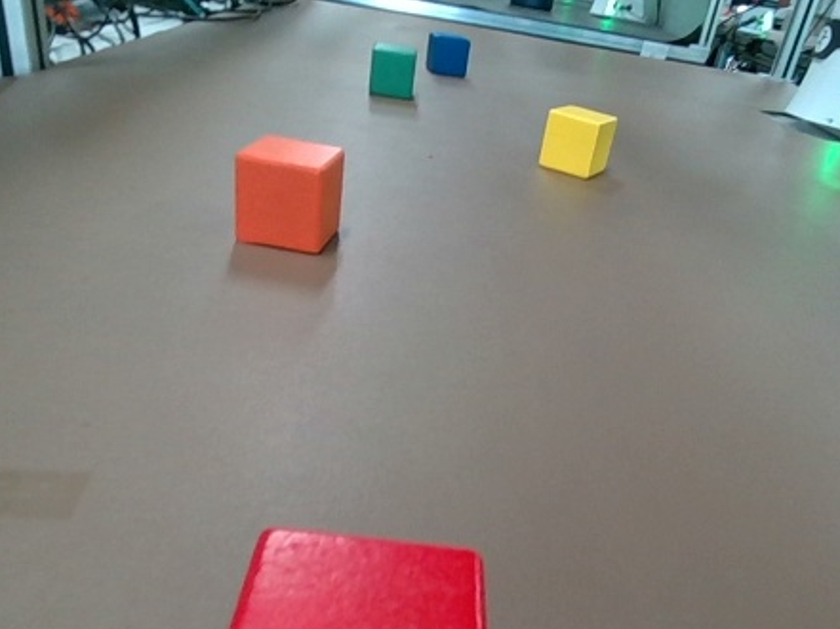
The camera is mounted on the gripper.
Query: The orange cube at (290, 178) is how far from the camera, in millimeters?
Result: 393mm
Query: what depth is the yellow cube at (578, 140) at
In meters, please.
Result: 0.649m
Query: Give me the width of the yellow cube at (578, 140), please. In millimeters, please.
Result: 60mm
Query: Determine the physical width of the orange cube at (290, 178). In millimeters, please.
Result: 57mm
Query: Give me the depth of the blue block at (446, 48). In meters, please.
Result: 1.037m
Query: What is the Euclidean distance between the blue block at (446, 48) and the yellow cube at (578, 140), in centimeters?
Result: 48.6cm
